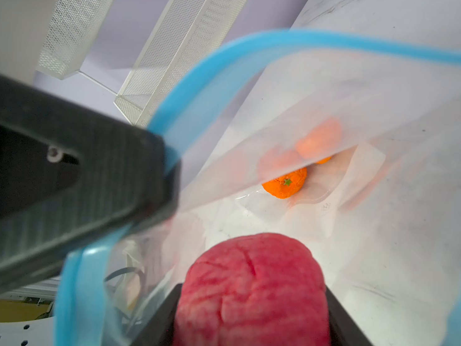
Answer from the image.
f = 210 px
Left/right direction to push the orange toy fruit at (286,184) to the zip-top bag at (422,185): right.
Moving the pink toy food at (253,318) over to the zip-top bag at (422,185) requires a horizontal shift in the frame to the right.
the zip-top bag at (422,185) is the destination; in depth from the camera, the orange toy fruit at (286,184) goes closer
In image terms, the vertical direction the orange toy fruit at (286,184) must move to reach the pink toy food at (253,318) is down.
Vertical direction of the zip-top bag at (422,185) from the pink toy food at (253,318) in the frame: up
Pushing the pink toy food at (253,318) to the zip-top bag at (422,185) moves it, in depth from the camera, farther
